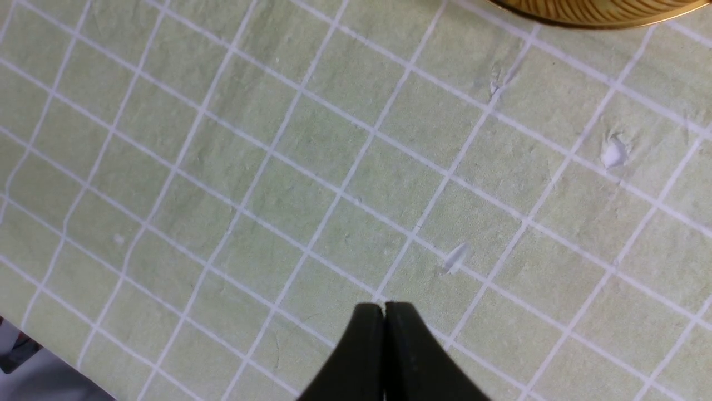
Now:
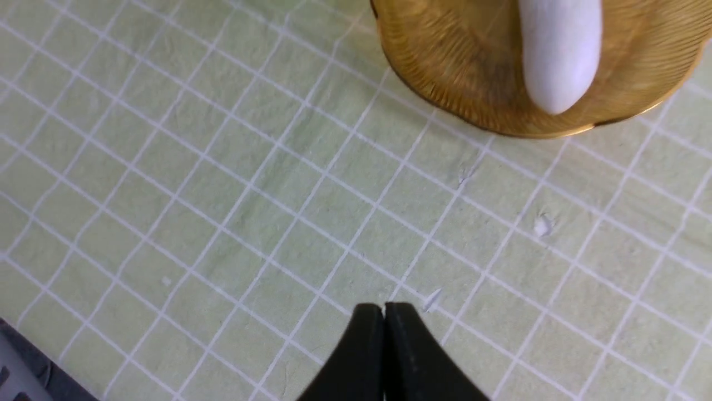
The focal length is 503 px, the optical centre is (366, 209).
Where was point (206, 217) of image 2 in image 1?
[155, 156]
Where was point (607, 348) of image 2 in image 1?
[695, 317]
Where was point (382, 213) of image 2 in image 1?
[383, 142]
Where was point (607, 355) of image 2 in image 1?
[695, 327]
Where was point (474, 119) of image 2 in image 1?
[512, 1]
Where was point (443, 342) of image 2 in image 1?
[468, 312]
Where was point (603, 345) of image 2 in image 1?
[690, 313]
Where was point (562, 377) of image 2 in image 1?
[627, 354]
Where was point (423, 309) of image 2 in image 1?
[442, 271]
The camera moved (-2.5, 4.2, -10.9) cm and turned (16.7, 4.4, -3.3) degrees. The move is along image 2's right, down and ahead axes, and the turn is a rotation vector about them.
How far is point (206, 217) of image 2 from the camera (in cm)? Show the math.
Same point in image 1: (155, 156)
Lens distortion: small
With the camera's turn undone = (155, 156) rotated by (-16.7, -4.4, 3.3) degrees = (105, 291)
Parallax in x = 105 - 206 = -101 px
Pixels from centre = 105 - 366 = -261 px
Depth = (focal length * move right - pixels from centre * move ahead) / parallax = (503 * (-2.5) - (-261) * (-10.9)) / (-101) = (-1257.5 - 2844.9) / (-101) = -4102.4 / (-101) = 40.6 cm
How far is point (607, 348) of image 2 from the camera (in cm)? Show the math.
Same point in image 1: (695, 317)
Lens distortion: small
With the camera's turn undone = (695, 317) rotated by (-16.7, -4.4, 3.3) degrees = (665, 496)
Parallax in y = 496 - 348 = 148 px
Pixels from centre = 496 - 209 = 287 px
Depth = (focal length * move down - pixels from centre * move ahead) / parallax = (503 * 4.2 - 287 * (-10.9)) / 148 = (2112.6 - (-3128.3)) / 148 = 5240.9 / 148 = 35.4 cm
